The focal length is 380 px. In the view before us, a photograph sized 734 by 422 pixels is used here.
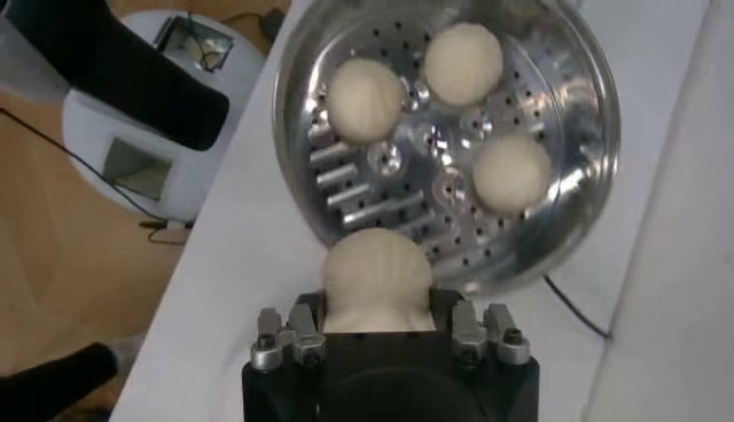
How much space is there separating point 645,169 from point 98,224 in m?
1.452

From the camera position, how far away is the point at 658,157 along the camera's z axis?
557 millimetres

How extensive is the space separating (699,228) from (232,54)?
1074 mm

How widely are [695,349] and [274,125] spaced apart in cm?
52.1

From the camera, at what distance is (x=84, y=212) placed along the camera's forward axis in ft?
3.987

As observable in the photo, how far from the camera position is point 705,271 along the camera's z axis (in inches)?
17.86

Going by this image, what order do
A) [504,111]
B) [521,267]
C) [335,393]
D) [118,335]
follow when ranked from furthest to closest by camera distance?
[118,335], [504,111], [521,267], [335,393]

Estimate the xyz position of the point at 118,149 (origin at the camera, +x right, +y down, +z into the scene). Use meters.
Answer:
(-0.680, -0.185, 1.015)

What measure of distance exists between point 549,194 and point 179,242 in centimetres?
117.7

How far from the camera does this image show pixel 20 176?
121.5 cm

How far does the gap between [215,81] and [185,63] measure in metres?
0.151

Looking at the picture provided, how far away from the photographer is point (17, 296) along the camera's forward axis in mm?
1189

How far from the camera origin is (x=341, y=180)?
0.376 meters

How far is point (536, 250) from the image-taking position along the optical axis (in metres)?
0.337

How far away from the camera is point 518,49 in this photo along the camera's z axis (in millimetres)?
388

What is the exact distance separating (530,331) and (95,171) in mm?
1078

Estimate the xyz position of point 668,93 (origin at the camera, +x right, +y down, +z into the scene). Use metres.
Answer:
(0.454, -0.189, 0.568)

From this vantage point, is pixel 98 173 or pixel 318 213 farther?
pixel 98 173

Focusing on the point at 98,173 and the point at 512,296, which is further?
the point at 98,173

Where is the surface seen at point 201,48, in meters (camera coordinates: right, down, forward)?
(-0.490, -0.492, 1.093)

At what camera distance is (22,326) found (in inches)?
46.59

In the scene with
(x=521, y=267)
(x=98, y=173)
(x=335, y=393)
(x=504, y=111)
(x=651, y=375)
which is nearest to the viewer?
(x=335, y=393)
